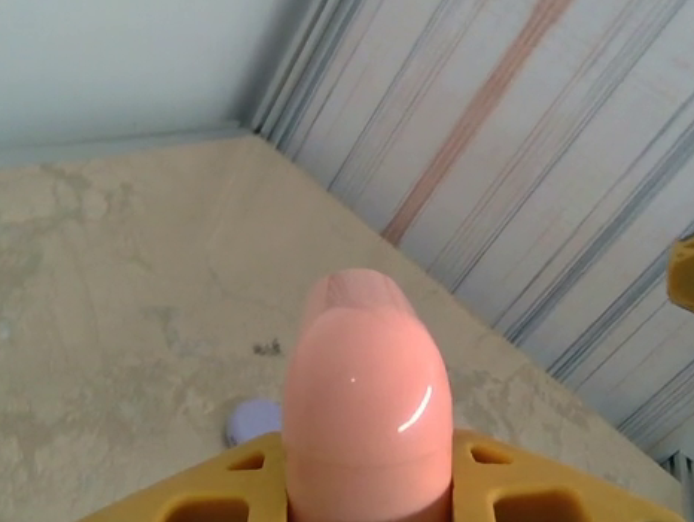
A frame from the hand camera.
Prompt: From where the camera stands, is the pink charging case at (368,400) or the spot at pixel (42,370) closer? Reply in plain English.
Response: In this photo, of the pink charging case at (368,400) and the spot at pixel (42,370), the one closer to the camera is the pink charging case at (368,400).

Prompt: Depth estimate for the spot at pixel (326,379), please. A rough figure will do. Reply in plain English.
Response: The spot at pixel (326,379) is at a depth of 7 centimeters.

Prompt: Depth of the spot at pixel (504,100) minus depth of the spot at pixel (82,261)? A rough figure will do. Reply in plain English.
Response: The camera's distance to the spot at pixel (504,100) is greater than its distance to the spot at pixel (82,261) by 27 centimeters.

